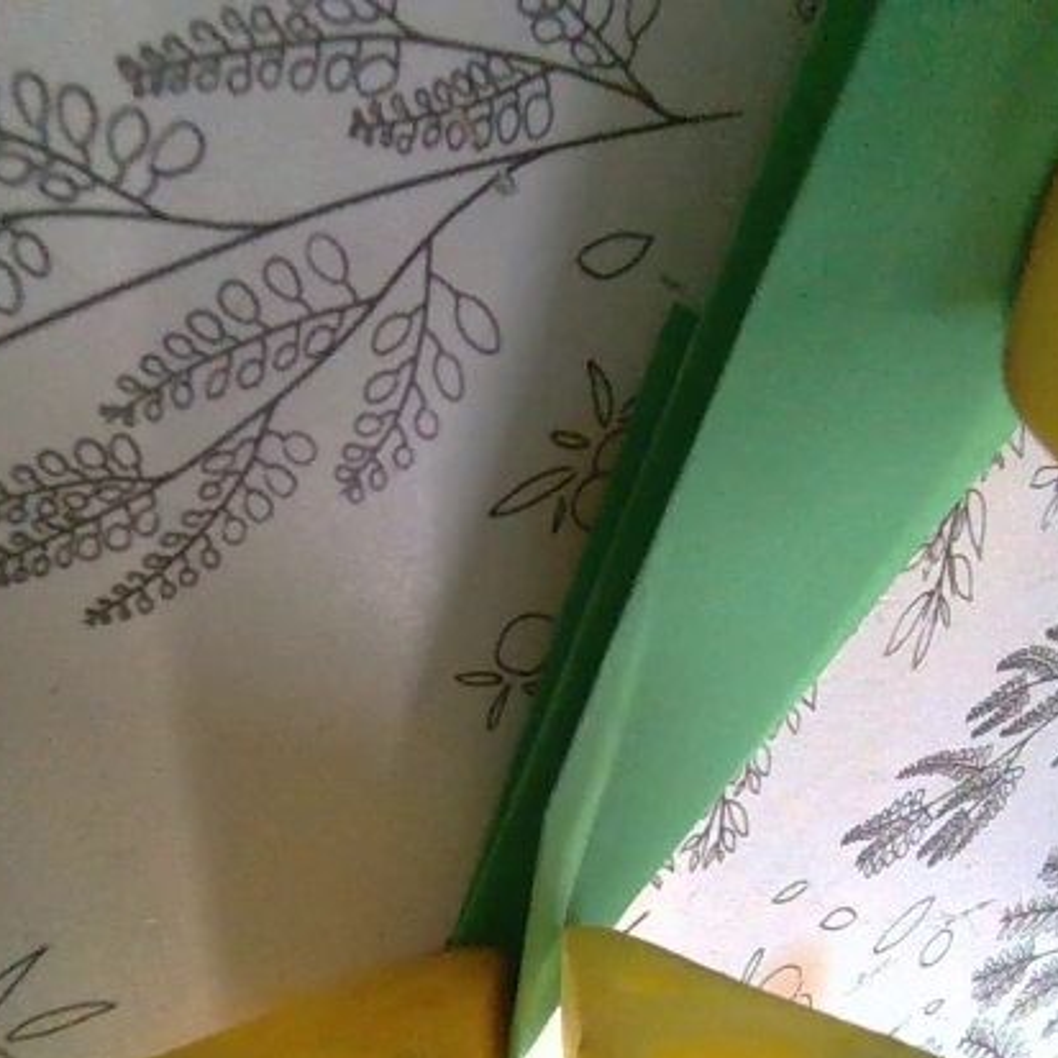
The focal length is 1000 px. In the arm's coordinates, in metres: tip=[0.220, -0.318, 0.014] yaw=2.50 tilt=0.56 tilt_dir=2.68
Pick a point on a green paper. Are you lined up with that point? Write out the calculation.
Green paper: at (862, 408)
Spot straight below the gripper: (527, 981)
Gap right in the image ≈ 0.029 m
Gap up in the image ≈ 0.052 m
Image right, in the arm's axes = (cos(yaw), sin(yaw)) = (cos(2.50), sin(2.50)) = (-0.801, 0.598)
Image up, in the arm's axes = (-sin(yaw), cos(yaw)) = (-0.598, -0.801)
Move = gap right × image right + gap up × image up = 0.029 × (-0.801, 0.598) + 0.052 × (-0.598, -0.801) = (-0.054, -0.024) m
New position = tip + move = (0.220, -0.318) + (-0.054, -0.024) = (0.166, -0.342) m
Length of the move = √((-0.054)² + (-0.024)²) = 0.059 m
Lined up (within 0.02 m)? 0.059 ≥ 0.02, so no
